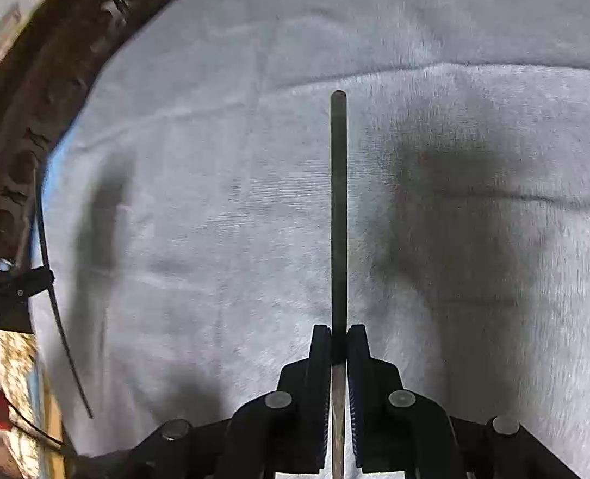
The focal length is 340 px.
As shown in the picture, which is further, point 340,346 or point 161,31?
point 161,31

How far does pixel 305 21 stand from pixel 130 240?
332 mm

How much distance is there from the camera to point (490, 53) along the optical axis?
23.8 cm

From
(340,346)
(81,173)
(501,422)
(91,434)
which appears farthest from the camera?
(81,173)

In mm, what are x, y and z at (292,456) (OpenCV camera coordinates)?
(-2, 50, 65)

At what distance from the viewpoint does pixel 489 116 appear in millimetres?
227

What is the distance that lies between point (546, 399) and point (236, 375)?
24.4 cm

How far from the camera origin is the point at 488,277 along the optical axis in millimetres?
202

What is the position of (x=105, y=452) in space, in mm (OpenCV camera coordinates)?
(-258, 270, 317)

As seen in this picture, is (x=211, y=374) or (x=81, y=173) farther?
(x=81, y=173)

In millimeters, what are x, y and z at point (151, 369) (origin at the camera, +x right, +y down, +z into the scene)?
(-152, 133, 306)

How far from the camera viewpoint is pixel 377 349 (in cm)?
22.3

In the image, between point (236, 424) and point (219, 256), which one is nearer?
point (236, 424)

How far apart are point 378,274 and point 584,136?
0.697ft

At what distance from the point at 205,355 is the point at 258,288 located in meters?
0.081

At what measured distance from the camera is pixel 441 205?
22.8 centimetres

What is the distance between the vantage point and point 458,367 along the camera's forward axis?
196 millimetres

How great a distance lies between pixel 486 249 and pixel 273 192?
0.181 metres

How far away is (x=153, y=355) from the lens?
0.310 meters

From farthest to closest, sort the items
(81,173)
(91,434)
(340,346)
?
(81,173) → (91,434) → (340,346)

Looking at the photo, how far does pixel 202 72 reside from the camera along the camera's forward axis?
39.2 centimetres

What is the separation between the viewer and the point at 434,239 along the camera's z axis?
8.86 inches

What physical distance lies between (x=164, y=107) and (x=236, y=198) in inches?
8.24
